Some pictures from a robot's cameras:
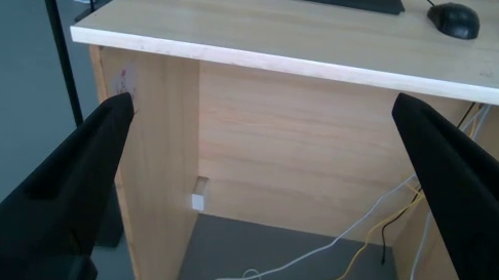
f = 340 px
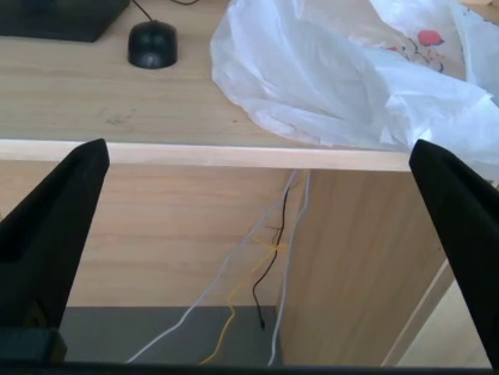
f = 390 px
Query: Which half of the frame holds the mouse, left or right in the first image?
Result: Right.
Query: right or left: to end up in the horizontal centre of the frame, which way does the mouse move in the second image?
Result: Right.
